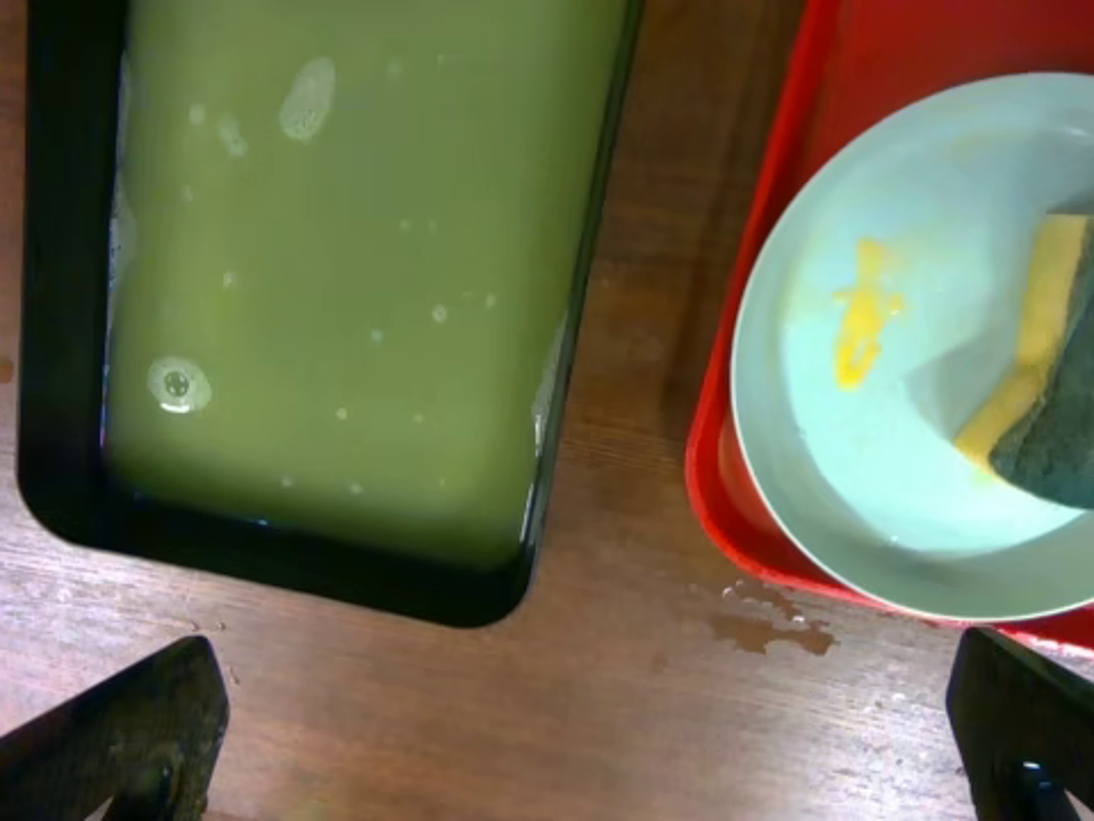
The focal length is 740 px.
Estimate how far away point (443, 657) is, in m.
0.309
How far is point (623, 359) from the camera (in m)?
0.279
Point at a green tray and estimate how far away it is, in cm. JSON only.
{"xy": [64, 343], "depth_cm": 26.4}
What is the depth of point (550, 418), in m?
0.275
